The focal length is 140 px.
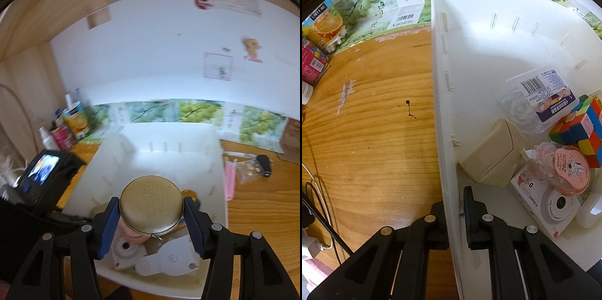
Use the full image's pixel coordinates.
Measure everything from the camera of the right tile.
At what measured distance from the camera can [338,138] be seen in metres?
0.19

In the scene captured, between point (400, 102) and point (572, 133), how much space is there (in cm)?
24.4

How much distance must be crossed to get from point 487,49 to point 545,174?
19.3 cm

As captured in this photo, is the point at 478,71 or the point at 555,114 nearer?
the point at 555,114

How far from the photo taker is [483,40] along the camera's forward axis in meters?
0.17

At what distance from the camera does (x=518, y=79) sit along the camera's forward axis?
153 mm

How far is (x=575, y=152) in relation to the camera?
12.2cm

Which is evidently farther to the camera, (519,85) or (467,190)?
(519,85)

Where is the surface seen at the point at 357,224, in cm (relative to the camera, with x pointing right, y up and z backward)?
(-16.4, -12.7, -18.1)

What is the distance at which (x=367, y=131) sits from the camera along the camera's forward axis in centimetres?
19.3

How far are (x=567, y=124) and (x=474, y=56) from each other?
16.4 centimetres

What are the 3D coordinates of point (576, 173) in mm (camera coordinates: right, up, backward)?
(144, -26, -116)

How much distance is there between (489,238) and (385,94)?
0.23 m

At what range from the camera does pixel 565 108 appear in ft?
0.47

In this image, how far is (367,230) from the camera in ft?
0.59

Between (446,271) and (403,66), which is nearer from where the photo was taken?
(446,271)

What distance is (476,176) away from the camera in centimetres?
14.4

